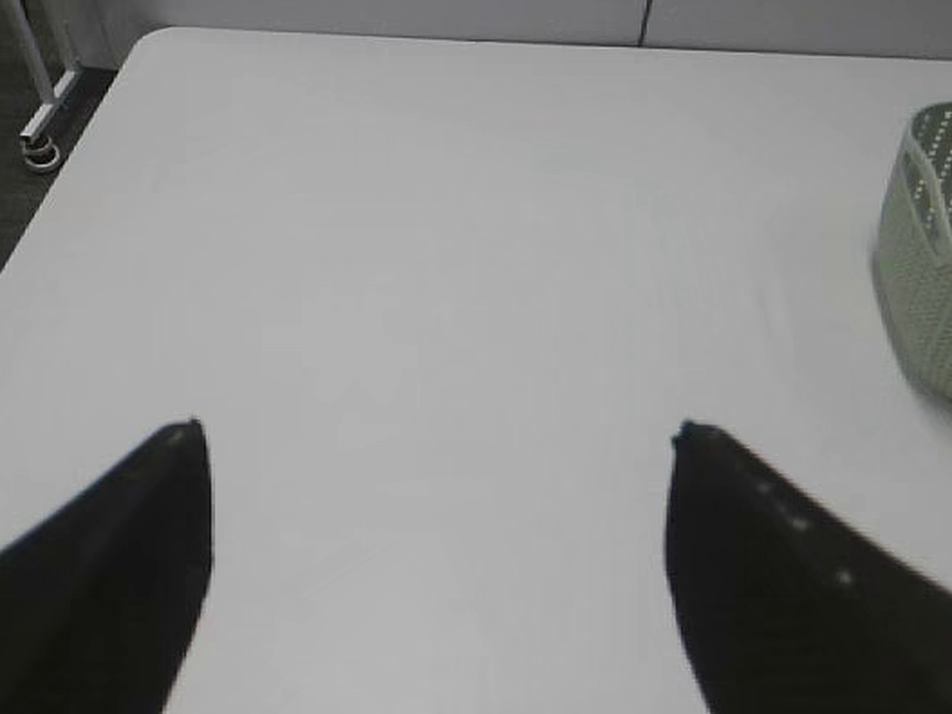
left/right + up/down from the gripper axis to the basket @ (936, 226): Right 25.4 centimeters, down 7.1 centimeters
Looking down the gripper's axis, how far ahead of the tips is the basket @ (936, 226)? 32.6 centimeters
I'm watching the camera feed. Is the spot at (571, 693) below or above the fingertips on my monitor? Below
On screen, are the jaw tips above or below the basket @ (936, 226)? Below
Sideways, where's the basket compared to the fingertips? Right 25.4 centimeters
